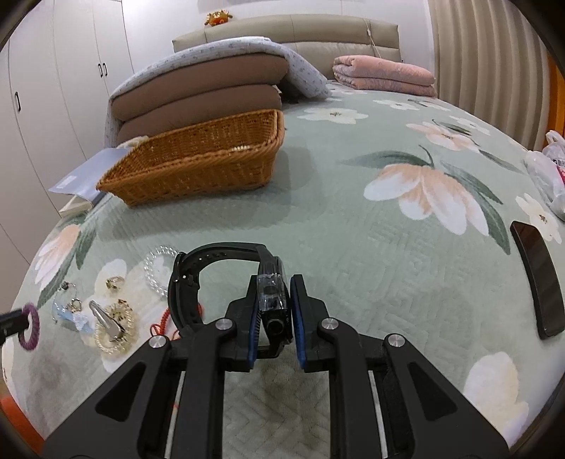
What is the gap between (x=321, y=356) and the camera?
65mm

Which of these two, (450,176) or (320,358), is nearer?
(320,358)

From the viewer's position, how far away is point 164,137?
371 millimetres

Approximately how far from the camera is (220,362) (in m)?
0.064

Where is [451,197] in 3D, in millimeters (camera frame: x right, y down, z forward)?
(234, -38, 218)

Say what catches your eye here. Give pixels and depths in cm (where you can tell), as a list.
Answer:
- clear bead bracelet [155, 270]
- small gold ring [115, 282]
- wicker basket [198, 162]: 22.1 cm
- pale coil tie [130, 325]
- blue hair clip [69, 314]
- red cord [163, 320]

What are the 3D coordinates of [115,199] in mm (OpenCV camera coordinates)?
(-312, -52, 339)

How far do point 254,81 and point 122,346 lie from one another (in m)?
0.749

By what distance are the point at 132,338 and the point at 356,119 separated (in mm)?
615

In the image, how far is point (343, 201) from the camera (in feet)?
0.777

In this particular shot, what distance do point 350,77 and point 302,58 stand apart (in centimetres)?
69.7

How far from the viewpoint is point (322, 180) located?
0.901 ft

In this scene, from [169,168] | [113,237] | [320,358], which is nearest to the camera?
[320,358]

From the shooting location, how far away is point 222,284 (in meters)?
0.176

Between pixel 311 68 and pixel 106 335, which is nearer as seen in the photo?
pixel 106 335

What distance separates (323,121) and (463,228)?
1.376 feet

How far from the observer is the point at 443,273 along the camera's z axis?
5.78 inches

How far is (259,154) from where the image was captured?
0.706 ft
